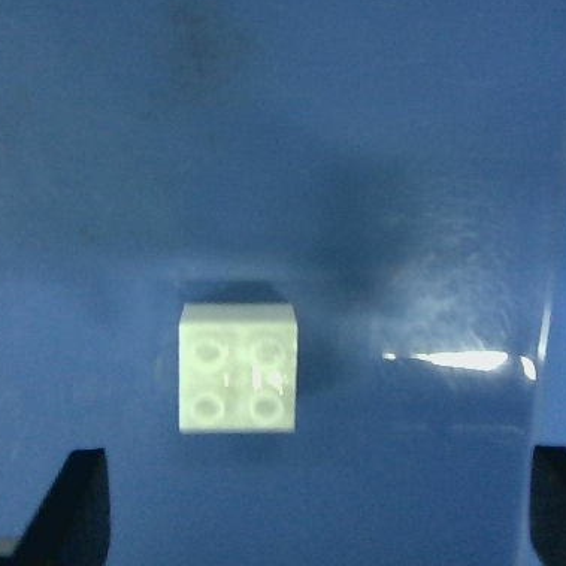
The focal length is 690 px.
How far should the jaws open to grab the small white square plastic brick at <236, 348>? 3.3 centimeters
